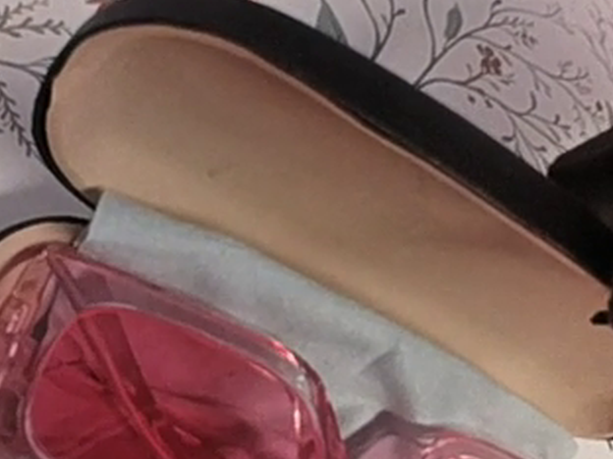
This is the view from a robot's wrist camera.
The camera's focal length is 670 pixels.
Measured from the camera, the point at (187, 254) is 4 inches away.
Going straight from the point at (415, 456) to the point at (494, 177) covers 3 inches.
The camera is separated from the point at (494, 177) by 3 inches.
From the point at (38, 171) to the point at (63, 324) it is 2 inches.
